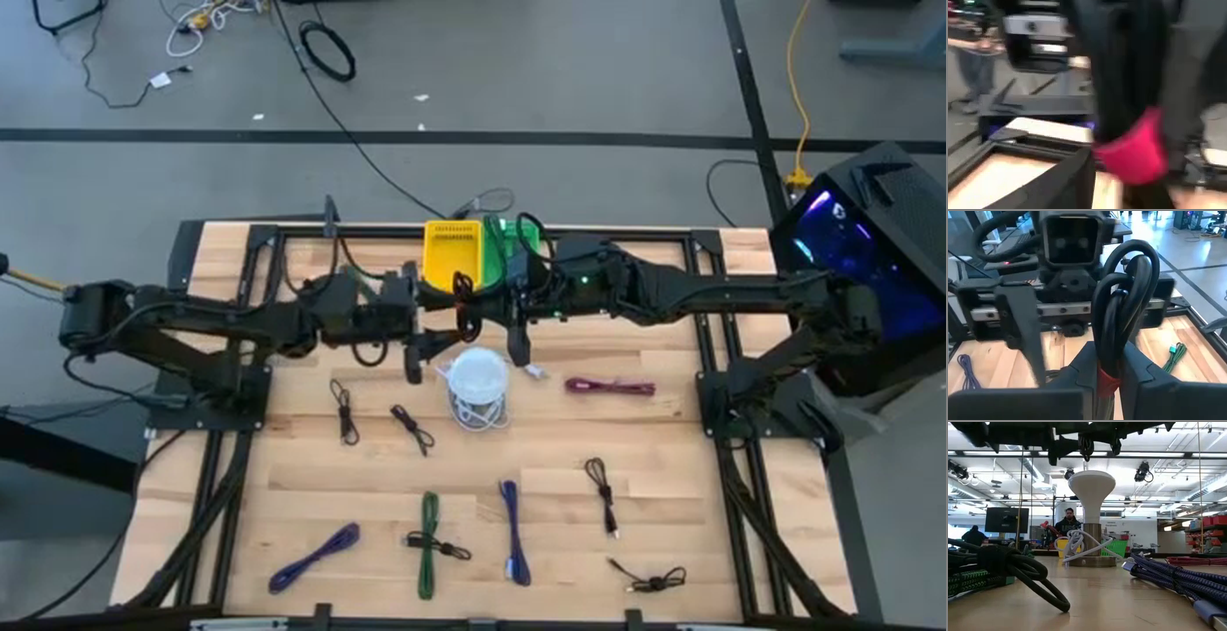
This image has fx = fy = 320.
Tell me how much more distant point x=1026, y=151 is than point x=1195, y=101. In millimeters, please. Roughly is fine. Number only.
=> 562
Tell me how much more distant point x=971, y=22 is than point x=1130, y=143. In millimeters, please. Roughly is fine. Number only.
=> 1957
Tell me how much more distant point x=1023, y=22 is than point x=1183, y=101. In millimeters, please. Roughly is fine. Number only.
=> 78
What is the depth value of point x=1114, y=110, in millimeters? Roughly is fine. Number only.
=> 85
